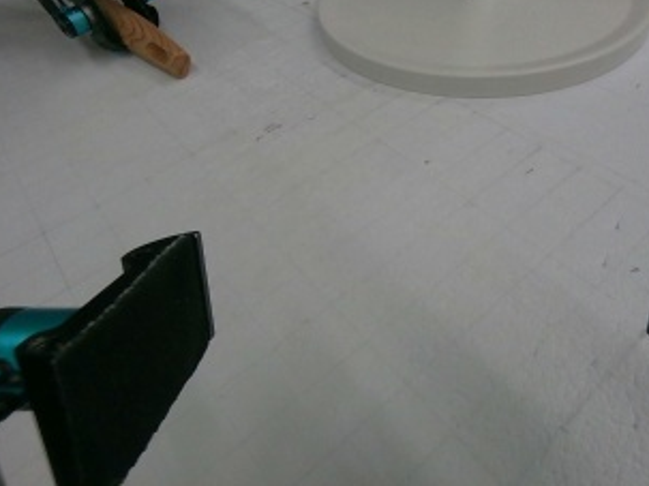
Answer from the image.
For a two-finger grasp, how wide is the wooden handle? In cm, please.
My estimate is 2.1 centimetres.
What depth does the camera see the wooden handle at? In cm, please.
That's 28.3 centimetres.
